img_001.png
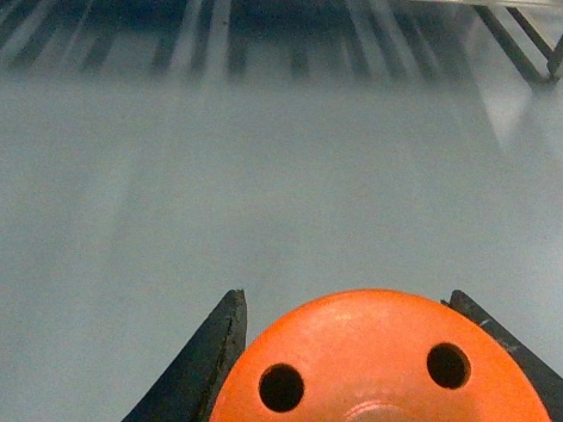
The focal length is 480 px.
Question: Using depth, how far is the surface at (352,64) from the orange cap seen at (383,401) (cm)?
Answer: I get 134.1 centimetres.

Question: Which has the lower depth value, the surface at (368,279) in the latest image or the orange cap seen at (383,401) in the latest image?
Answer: The orange cap seen at (383,401) in the latest image, I think.

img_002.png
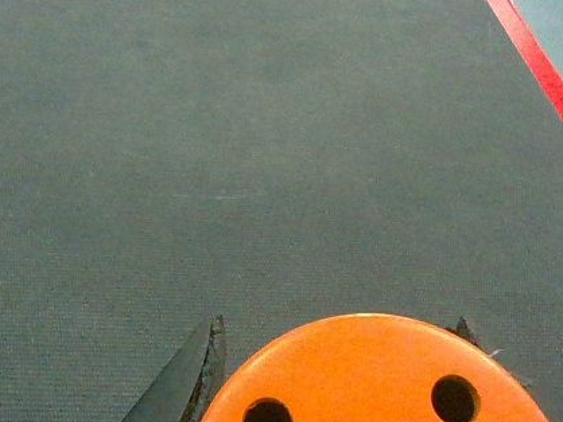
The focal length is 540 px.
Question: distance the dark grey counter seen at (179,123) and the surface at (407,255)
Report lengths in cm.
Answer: My estimate is 18.8 centimetres.

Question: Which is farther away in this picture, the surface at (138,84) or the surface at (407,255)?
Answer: The surface at (138,84), it's more distant.

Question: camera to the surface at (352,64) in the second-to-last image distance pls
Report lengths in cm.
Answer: About 131.7 centimetres from the camera.

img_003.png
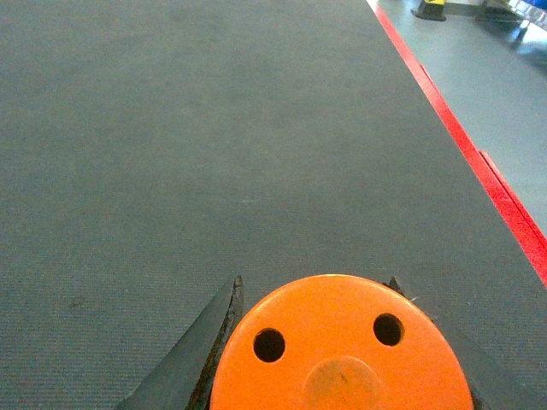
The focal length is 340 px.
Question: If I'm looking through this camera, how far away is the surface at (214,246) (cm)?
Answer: Maybe 29.6 centimetres.

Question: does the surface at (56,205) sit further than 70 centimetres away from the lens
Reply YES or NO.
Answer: NO.

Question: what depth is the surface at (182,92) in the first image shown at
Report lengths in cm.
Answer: 117.2 centimetres or so.

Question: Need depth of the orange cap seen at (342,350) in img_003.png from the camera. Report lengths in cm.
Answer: Its depth is about 6.4 centimetres.

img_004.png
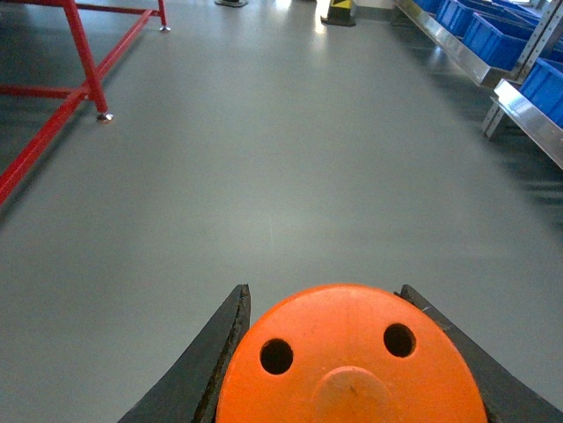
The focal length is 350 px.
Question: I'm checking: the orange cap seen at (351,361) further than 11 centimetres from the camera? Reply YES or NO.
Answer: NO.

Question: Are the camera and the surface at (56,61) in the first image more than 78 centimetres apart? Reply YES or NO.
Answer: YES.

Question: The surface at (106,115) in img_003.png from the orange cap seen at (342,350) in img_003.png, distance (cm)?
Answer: Around 44.9 centimetres, point to point.

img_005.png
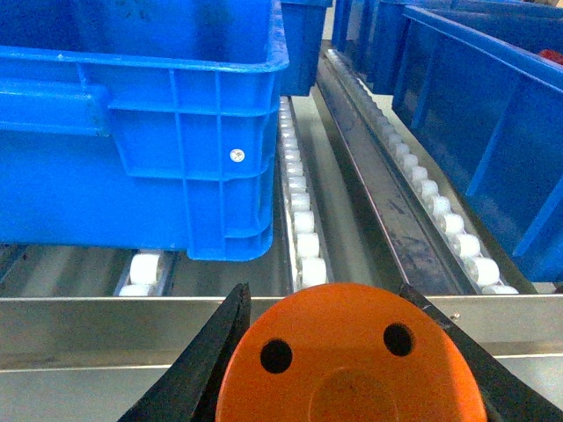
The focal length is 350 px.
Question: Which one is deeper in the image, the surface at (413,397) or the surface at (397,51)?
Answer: The more distant is the surface at (397,51).

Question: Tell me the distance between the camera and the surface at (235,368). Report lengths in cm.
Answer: Looks like 6.6 centimetres.

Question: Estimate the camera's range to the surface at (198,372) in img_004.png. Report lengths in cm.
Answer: About 6.3 centimetres.

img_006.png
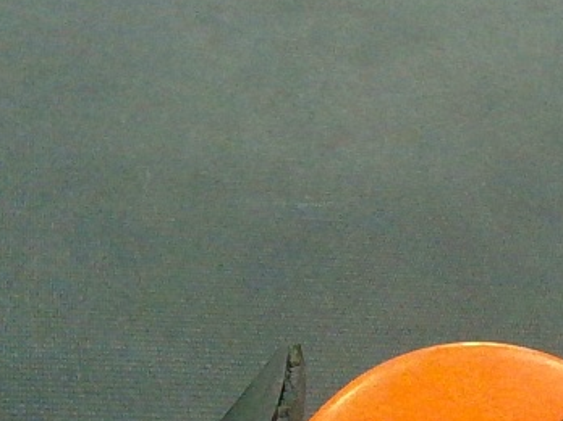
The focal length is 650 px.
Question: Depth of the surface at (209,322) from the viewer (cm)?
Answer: I'd say 28.8 centimetres.

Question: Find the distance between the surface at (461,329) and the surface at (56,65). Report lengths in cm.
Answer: Close to 30.6 centimetres.

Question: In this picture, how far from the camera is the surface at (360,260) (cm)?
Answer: Approximately 31.2 centimetres.

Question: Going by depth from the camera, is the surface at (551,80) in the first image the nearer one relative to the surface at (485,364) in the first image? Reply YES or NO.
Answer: NO.

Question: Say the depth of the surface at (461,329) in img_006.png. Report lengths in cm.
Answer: Depth: 28.4 centimetres.

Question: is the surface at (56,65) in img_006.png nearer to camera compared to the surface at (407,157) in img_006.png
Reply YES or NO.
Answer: NO.

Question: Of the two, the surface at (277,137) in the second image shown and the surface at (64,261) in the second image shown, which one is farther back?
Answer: I think the surface at (277,137) in the second image shown.

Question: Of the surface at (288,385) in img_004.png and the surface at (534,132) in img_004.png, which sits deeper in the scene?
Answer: The surface at (534,132) in img_004.png, it's more distant.

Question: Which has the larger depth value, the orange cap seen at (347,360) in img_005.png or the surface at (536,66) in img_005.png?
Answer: It would be the surface at (536,66) in img_005.png.

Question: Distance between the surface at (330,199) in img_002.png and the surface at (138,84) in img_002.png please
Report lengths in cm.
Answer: The distance is about 18.6 centimetres.

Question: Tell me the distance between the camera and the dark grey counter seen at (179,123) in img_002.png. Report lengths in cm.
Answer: That's 39.2 centimetres.

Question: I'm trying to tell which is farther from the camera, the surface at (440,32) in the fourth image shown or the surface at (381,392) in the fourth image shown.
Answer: That would be the surface at (440,32) in the fourth image shown.

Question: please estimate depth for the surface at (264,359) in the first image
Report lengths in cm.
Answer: Roughly 6.8 centimetres.

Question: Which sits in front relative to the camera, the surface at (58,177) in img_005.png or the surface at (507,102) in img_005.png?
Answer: The surface at (58,177) in img_005.png is the nearer one.

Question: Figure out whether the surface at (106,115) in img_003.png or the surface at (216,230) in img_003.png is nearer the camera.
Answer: The surface at (216,230) in img_003.png is closer to the camera.

